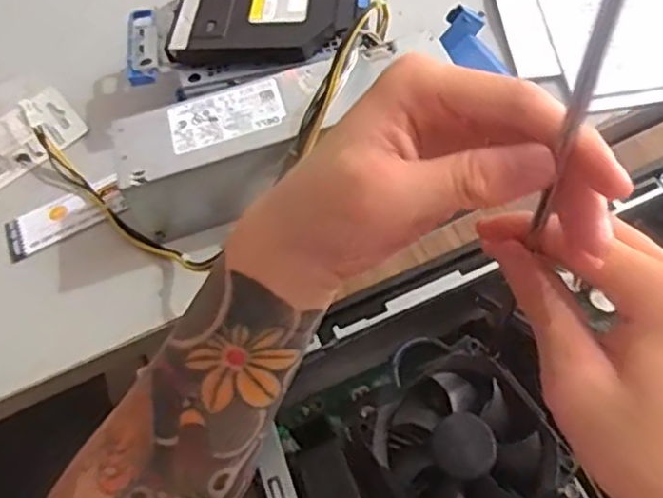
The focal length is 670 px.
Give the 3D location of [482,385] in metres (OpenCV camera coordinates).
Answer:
(0.082, 0.069, 0.375)

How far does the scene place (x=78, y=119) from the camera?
0.571m

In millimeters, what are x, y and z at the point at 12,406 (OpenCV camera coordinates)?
(-207, 97, 483)

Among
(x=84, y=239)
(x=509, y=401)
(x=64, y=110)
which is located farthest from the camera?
(x=64, y=110)

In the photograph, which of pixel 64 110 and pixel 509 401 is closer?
pixel 509 401

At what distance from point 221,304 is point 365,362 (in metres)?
0.165

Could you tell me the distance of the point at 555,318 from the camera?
24.8 cm

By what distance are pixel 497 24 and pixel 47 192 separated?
398 mm

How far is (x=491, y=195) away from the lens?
0.732 ft

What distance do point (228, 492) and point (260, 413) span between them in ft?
0.125

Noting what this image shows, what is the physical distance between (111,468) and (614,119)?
413mm

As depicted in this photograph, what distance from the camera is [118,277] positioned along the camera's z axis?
0.507m

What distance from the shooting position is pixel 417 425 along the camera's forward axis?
14.53 inches

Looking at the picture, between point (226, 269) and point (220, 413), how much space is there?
63mm

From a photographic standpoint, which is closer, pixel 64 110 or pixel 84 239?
pixel 84 239

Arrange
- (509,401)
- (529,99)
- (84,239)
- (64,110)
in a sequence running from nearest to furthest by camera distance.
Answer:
(529,99)
(509,401)
(84,239)
(64,110)

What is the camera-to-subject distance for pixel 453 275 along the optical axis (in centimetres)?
37.6

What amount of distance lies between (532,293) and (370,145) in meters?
0.085

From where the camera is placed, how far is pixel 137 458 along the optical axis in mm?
314

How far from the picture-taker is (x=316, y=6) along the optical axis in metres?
0.519

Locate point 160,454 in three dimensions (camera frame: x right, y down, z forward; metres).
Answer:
(-0.071, 0.083, 0.310)

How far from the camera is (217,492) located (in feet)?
1.043
